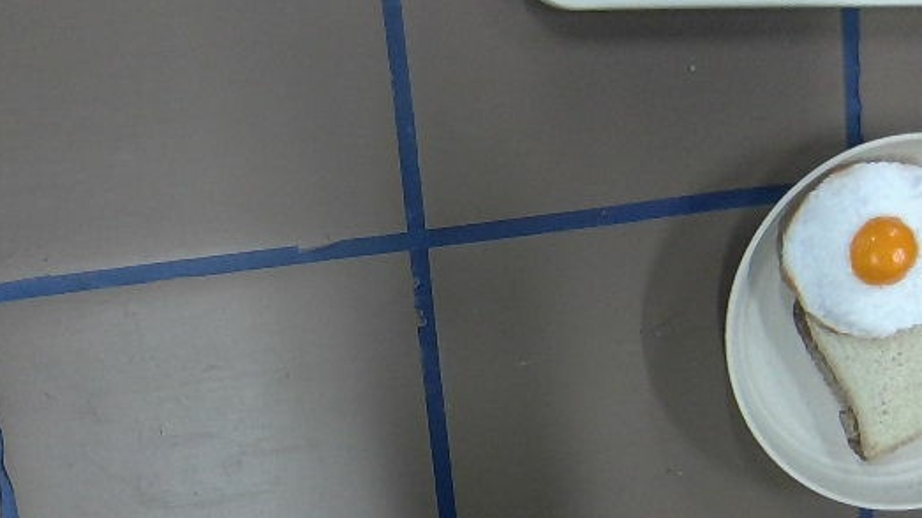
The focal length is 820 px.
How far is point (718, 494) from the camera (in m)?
0.465
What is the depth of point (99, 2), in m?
0.418
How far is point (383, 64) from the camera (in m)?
0.426
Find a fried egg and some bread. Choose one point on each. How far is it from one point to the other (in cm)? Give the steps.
Fried egg: at (848, 245), depth: about 41.7 cm
Bread: at (873, 374), depth: about 43.8 cm
Difference across the image: about 7.1 cm
Depth difference = 43.8 - 41.7 = 2.1 cm
Total distance = sqrt(difference across the image^2 + depth difference^2) = sqrt(7.1^2 + 2.1^2) = 7.4 cm
